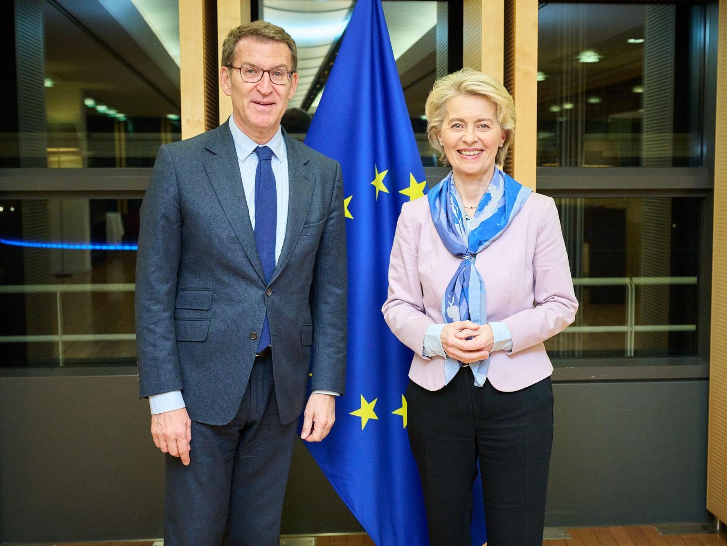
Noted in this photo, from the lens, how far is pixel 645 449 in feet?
10.9

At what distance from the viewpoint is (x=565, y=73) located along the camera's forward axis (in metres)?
3.39

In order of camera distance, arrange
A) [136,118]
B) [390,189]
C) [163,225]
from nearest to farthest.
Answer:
[163,225], [390,189], [136,118]

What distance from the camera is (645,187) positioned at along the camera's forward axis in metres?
3.31

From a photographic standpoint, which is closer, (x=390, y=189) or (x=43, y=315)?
(x=390, y=189)

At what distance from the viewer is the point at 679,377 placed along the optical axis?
332 cm

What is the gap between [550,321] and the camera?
1918 mm

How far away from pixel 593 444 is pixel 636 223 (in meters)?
1.08

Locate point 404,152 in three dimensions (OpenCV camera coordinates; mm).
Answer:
(140, -408, 2408)

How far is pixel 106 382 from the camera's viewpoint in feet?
10.4

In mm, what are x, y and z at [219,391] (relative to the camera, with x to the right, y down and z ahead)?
(-372, 307, 1858)

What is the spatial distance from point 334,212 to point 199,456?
752mm

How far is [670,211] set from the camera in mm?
3438

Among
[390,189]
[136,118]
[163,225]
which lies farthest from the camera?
[136,118]

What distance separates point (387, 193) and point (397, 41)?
1.29m

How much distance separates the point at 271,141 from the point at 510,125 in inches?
26.5

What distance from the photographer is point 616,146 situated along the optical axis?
3.43m

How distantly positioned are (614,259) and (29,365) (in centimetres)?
283

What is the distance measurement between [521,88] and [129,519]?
252 cm

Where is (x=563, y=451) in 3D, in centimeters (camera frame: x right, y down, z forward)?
(93, 83, 329)

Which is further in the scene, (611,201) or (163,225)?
(611,201)

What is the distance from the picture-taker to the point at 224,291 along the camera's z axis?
1.85 m

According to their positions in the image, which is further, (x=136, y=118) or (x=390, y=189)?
(x=136, y=118)
